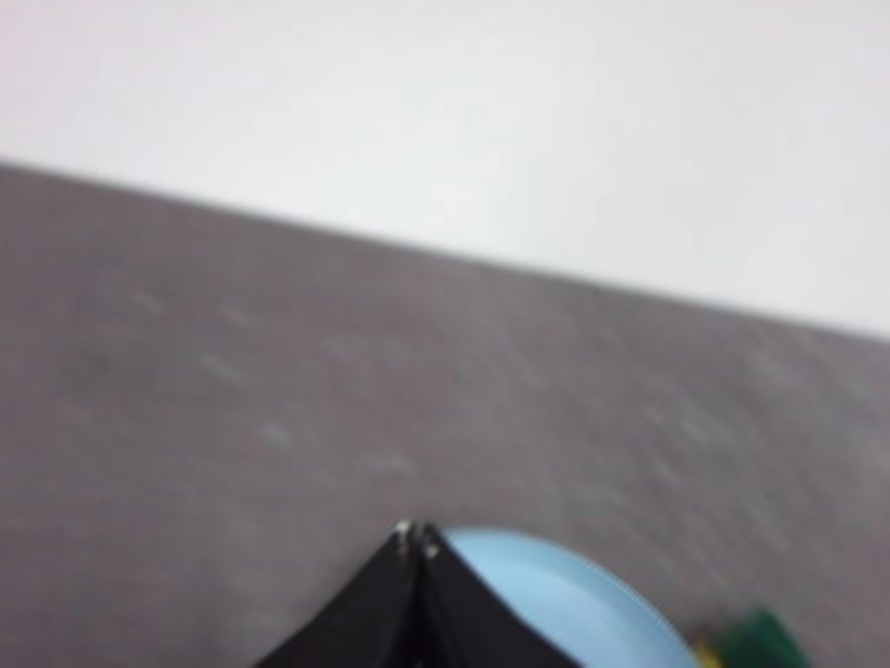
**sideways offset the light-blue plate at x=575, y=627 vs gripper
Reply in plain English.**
The arm's lateral step to align the jaws with the light-blue plate at x=575, y=627 is 9.3 centimetres right.

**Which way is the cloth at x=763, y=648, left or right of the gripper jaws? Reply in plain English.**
Relative to my fingers, the cloth at x=763, y=648 is on my right.

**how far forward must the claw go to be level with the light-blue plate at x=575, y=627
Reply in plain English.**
Ignoring sideways offset, the light-blue plate at x=575, y=627 is ahead of the fingertips along the approach axis by 26.5 centimetres.

